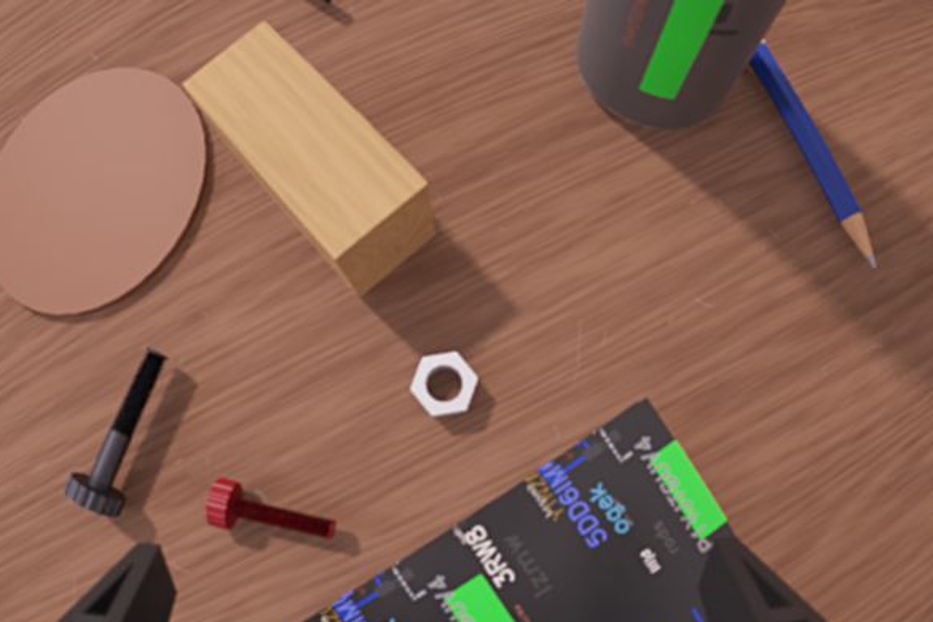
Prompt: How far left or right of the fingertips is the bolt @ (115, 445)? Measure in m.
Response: Best guess: 0.094 meters to the left.

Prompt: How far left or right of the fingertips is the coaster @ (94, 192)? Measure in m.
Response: Best guess: 0.115 meters to the left.

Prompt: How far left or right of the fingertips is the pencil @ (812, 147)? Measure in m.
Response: Best guess: 0.124 meters to the right.

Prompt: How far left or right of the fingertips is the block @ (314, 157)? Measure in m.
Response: Best guess: 0.030 meters to the left.

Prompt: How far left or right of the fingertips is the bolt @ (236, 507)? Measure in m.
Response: Best guess: 0.056 meters to the left.

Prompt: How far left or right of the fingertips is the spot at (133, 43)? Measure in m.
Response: Best guess: 0.113 meters to the left.

